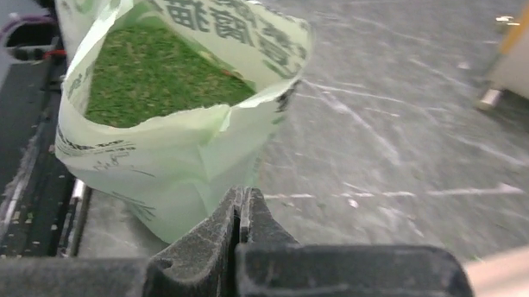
Q1. Please say if the bag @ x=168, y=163 is on the left or right of the tool.
Options: left | right
A1. left

Q2. What's the approach distance from the fingertips to the bag?
Options: 0.7 centimeters | 1.4 centimeters | 2.8 centimeters
A2. 2.8 centimeters

